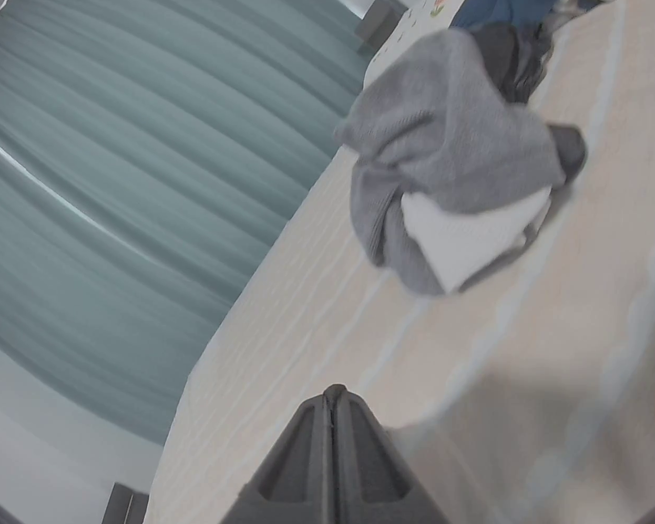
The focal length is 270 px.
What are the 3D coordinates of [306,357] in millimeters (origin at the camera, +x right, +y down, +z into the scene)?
(-27, 124, 343)

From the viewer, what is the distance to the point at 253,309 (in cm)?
77.4

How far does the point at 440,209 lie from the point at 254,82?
53.70 inches

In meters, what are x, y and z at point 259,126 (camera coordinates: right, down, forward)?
(-0.337, -0.666, 1.238)

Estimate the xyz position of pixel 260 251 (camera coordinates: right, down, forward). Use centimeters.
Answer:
(-36.4, -5.6, 145.3)

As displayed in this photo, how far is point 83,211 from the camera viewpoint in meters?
1.190

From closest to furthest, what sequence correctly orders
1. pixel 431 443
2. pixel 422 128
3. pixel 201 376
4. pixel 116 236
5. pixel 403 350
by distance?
pixel 431 443
pixel 422 128
pixel 403 350
pixel 201 376
pixel 116 236

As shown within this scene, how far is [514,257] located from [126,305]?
1.861 meters

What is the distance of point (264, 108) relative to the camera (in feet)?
3.969

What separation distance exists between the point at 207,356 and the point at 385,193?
3.708ft

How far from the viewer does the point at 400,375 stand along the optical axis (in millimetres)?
199

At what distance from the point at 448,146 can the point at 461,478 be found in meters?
0.192

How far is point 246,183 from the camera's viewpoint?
1.322 metres

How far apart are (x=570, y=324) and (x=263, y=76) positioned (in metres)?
1.473

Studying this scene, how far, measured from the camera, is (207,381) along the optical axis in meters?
0.801

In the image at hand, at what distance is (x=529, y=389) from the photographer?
115mm

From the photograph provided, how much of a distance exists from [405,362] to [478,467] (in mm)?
97

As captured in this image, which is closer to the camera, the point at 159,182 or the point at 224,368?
the point at 224,368

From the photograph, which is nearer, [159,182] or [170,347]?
[159,182]

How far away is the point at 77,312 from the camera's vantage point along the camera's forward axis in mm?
1369

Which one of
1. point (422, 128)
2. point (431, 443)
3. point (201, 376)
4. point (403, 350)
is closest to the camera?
point (431, 443)

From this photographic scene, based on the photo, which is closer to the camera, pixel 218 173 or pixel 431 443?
pixel 431 443

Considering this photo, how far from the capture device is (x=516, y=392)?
0.120 metres
